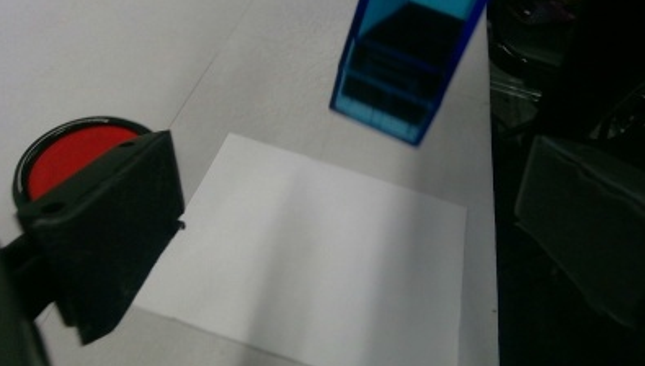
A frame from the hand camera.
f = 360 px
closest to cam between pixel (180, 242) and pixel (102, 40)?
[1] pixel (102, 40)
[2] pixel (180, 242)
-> [2] pixel (180, 242)
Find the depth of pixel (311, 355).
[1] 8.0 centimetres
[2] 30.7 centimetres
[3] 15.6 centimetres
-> [3] 15.6 centimetres
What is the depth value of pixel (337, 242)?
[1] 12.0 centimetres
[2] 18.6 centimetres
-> [2] 18.6 centimetres
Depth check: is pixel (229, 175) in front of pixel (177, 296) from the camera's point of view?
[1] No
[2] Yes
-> [1] No
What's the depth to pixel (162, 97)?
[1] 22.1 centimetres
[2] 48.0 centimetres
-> [1] 22.1 centimetres
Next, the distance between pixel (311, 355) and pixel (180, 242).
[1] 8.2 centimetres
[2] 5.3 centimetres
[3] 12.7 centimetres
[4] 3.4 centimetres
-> [1] 8.2 centimetres
